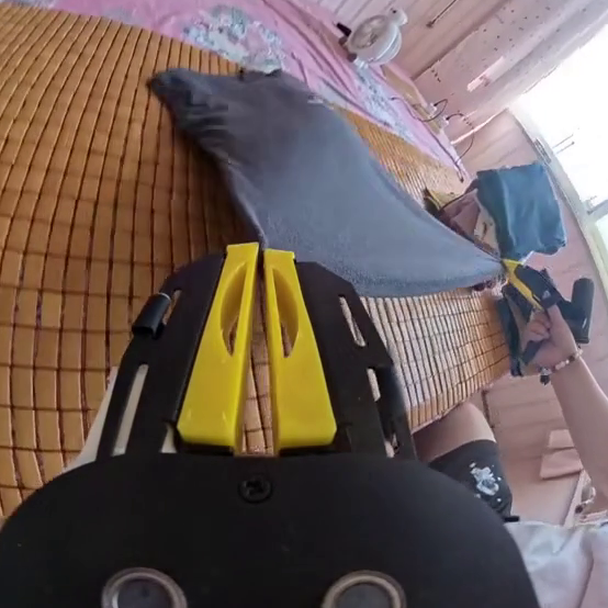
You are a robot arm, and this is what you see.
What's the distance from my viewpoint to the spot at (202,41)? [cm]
~48.0 cm
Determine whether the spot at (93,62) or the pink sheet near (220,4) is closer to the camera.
The spot at (93,62)
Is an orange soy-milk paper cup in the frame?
No
